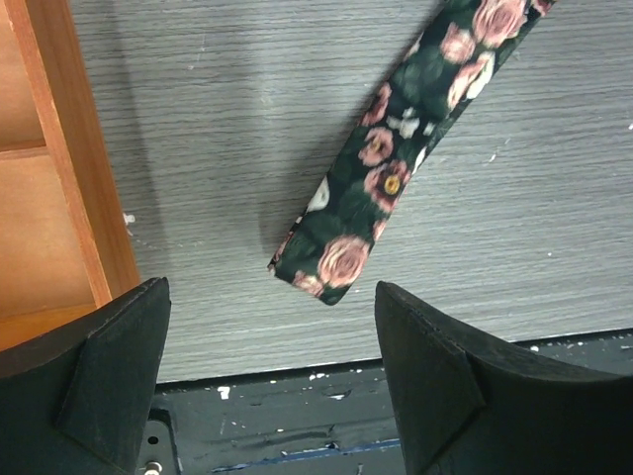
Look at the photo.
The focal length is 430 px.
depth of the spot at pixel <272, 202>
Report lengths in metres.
0.215 metres.
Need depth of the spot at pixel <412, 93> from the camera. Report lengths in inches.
8.0 inches.
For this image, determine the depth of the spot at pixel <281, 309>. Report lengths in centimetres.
23.7 centimetres.
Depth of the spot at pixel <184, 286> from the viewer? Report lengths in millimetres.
220 millimetres.
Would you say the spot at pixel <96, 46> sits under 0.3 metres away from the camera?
Yes.
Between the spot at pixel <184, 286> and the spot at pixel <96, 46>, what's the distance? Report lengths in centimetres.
12.0 centimetres.
